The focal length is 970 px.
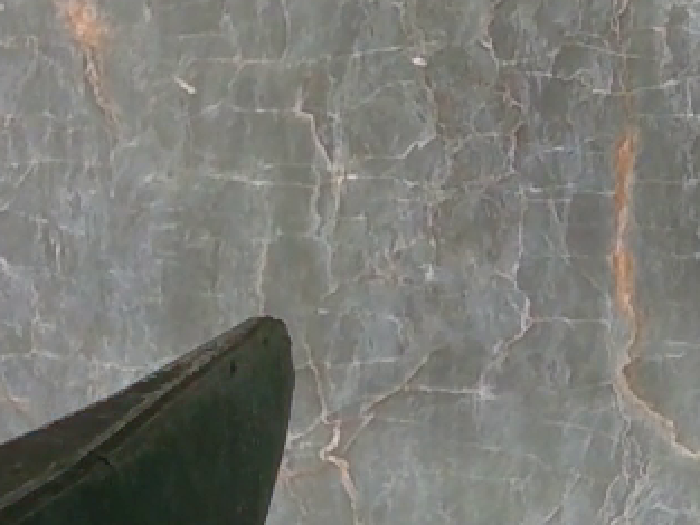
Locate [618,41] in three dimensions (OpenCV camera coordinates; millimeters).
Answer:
(75, -62, 261)

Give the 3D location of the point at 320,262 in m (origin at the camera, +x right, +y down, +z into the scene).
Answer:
(-0.007, 0.000, 0.301)

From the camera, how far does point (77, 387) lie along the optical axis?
335 millimetres

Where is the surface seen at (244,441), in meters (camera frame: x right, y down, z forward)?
(-0.013, 0.023, 0.135)

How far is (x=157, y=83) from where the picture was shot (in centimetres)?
30.8

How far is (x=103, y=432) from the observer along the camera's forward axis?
106mm

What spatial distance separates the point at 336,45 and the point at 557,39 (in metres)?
0.065

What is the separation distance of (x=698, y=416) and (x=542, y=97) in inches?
4.11

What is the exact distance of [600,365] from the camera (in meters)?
0.279

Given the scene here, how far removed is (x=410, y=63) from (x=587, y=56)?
0.169 ft

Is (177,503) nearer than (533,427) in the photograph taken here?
Yes

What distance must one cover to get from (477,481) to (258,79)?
0.138 meters

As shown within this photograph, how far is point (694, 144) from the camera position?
259mm

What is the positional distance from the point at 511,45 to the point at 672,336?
0.096m

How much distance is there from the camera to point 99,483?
9.7cm

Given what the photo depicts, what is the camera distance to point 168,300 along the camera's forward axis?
0.320m

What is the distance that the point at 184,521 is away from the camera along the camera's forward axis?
0.380 feet

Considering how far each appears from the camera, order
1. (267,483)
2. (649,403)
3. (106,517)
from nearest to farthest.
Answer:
(106,517) → (267,483) → (649,403)

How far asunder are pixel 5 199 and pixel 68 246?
0.025m

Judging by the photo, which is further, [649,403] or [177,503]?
[649,403]

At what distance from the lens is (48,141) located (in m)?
0.323

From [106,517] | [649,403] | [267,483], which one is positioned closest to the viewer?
[106,517]

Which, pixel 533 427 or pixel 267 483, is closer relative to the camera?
pixel 267 483
